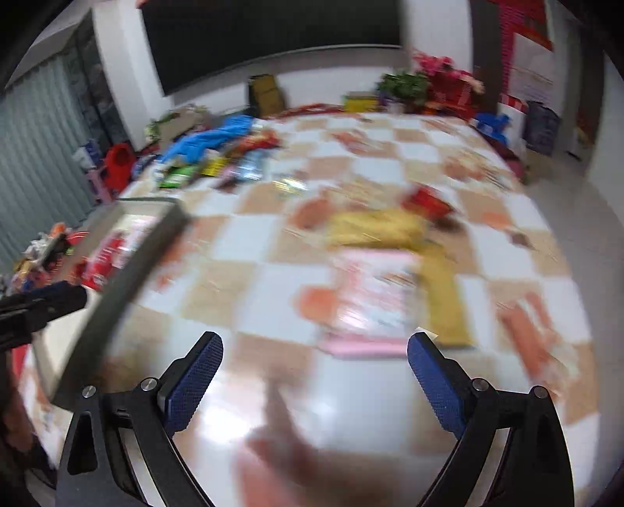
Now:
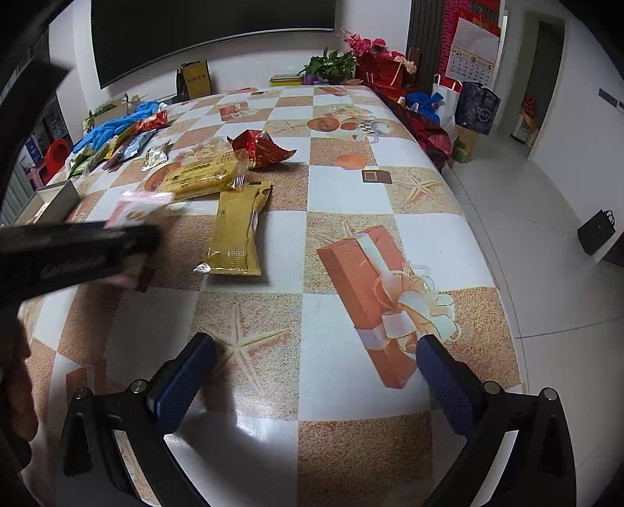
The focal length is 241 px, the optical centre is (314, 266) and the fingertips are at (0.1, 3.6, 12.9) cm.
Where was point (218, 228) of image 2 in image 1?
[435, 298]
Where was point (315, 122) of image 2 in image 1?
[447, 167]
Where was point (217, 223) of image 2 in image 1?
[423, 289]
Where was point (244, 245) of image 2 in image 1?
[459, 317]
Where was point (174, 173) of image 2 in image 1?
[339, 216]
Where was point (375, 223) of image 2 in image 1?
[530, 289]
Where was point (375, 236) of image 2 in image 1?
[532, 302]
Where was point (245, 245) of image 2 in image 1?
[459, 316]
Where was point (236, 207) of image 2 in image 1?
[439, 275]
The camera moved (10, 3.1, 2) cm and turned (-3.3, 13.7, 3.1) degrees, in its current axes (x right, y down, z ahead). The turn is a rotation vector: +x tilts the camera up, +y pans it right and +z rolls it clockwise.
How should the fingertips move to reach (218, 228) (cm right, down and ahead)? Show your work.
In image 1: (435, 298)
Lens distortion: too large to triangulate
Depth ≈ 13.6 cm
Right of the camera ≈ -5.8 cm
Down from the camera ≈ -2.3 cm
From the fingertips = (right, down, depth) − fingertips = (-5.8, -2.3, 13.6) − (0.1, 3.6, 12.9) = (-5.9, -5.9, 0.7) cm
Between the fingers? no
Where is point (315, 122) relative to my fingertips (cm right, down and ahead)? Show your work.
In image 1: (447, 167)
Lens distortion: too large to triangulate
Depth ≈ 26.9 cm
Right of the camera ≈ 0.1 cm
Down from the camera ≈ -18.5 cm
From the fingertips = (right, down, depth) − fingertips = (0.1, -18.5, 26.9) − (0.1, 3.6, 12.9) = (0.0, -22.1, 14.0) cm
Between the fingers? no
